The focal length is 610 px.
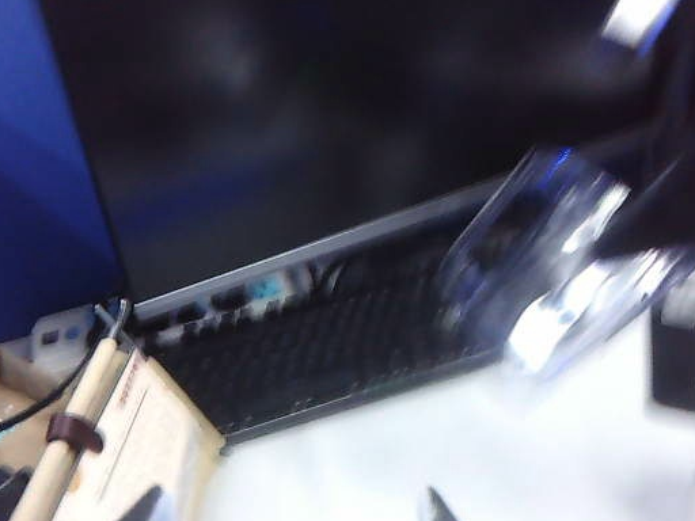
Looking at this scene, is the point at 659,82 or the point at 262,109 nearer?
the point at 262,109

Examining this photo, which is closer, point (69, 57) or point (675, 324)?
point (69, 57)

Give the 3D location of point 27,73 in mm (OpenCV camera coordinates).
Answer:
(-290, -170, 562)

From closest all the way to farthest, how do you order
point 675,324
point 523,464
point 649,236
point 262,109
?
point 649,236
point 262,109
point 523,464
point 675,324

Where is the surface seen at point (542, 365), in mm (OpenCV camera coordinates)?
(104, 56, 328)

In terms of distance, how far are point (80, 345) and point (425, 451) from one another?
35.3 centimetres

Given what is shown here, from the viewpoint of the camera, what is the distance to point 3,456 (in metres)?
0.521

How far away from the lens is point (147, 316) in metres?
0.497

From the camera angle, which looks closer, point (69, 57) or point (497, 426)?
point (69, 57)

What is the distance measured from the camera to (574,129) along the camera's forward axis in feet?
2.096

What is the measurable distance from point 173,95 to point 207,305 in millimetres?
280

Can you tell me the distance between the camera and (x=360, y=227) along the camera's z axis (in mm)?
563

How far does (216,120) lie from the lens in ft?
1.466

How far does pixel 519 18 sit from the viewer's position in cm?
53.4

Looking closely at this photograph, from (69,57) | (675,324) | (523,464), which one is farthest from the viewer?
(675,324)

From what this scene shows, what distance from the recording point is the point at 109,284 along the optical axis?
0.706 metres

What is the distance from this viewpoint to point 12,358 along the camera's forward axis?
58.8 centimetres

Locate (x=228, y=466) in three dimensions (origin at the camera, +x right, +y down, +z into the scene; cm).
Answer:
(-10.2, 17.7, 53.5)

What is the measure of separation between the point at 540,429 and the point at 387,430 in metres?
0.136

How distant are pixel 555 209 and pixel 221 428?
1.156ft

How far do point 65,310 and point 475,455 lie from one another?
1.548 feet

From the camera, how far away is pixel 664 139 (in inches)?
28.29

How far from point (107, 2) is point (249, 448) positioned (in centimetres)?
37.2
